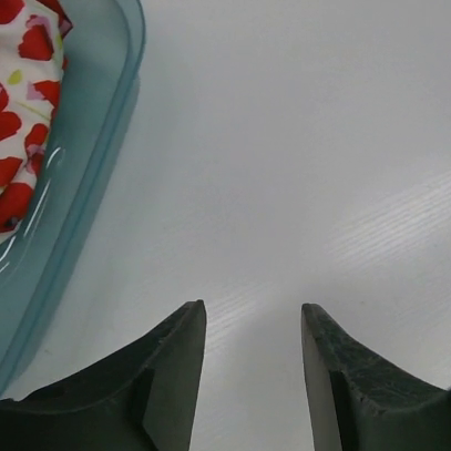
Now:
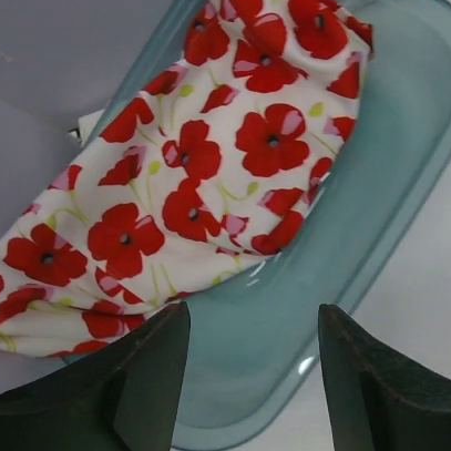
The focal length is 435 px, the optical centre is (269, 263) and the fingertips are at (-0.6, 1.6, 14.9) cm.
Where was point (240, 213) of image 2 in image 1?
out of view
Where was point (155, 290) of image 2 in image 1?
out of view
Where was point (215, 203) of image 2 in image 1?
out of view
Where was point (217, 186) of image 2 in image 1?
out of view
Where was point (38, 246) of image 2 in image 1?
out of view
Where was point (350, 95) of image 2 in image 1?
[44, 58]
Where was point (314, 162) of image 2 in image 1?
[27, 130]
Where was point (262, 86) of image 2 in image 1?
out of view
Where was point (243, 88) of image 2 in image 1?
out of view
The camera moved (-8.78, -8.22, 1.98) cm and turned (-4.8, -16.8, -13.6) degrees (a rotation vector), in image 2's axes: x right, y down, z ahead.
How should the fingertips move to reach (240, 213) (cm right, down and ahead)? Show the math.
Same point in image 1: out of view, so can't triangulate
Estimated depth ~ 33.4 cm
Right of the camera = (x - centre x) * depth / focal length = (240 - 269) * 33.4 / 435 = -2.2 cm
Down from the camera = (y - centre y) * depth / focal length = (213 - 263) * 33.4 / 435 = -3.8 cm
From the fingertips = (right, down, depth) - fingertips = (-2.2, -3.8, 33.4) - (-0.6, 1.6, 14.9) = (-1.6, -5.4, 18.5) cm
Between the fingers? no
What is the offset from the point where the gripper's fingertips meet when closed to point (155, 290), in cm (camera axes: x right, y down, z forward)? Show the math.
Same point in image 1: out of view, so can't triangulate
Estimated depth ~ 36.7 cm
Right of the camera = (x - centre x) * depth / focal length = (155 - 269) * 36.7 / 435 = -9.6 cm
Down from the camera = (y - centre y) * depth / focal length = (290 - 263) * 36.7 / 435 = 2.3 cm
From the fingertips = (right, down, depth) - fingertips = (-9.6, 2.3, 36.7) - (-0.6, 1.6, 14.9) = (-9.0, 0.7, 21.8) cm
Between the fingers? no
